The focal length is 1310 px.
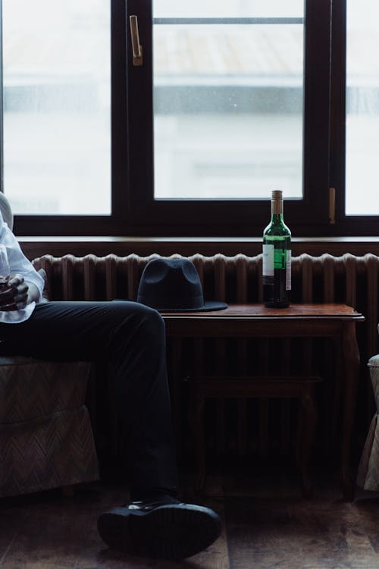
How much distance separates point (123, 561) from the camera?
119 inches

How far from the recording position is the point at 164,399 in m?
3.24

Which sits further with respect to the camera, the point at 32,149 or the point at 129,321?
the point at 32,149

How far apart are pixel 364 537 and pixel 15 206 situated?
2074mm

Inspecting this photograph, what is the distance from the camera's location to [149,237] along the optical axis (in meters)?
4.64

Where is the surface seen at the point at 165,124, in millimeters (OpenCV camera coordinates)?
(-86, -578, 4731)

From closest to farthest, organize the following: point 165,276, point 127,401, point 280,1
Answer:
1. point 127,401
2. point 165,276
3. point 280,1

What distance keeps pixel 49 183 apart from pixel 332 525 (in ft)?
6.31

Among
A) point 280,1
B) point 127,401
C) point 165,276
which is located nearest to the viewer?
point 127,401

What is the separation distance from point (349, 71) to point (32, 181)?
1.22 m

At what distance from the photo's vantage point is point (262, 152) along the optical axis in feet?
15.5

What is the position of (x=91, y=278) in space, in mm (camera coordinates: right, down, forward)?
(-321, -19, 4293)

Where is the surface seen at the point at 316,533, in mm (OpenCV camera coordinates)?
(320, 628, 3308)

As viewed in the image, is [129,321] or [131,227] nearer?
[129,321]

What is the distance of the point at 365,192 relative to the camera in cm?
477

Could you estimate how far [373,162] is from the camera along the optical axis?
4.77m

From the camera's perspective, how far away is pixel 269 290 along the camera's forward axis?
3929 millimetres

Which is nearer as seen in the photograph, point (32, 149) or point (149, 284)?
point (149, 284)

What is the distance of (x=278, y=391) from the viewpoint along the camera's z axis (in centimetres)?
375

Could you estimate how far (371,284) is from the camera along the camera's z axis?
168 inches

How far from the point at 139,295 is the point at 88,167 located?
1.02 metres

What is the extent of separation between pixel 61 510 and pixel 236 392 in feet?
1.96

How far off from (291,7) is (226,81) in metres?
0.35
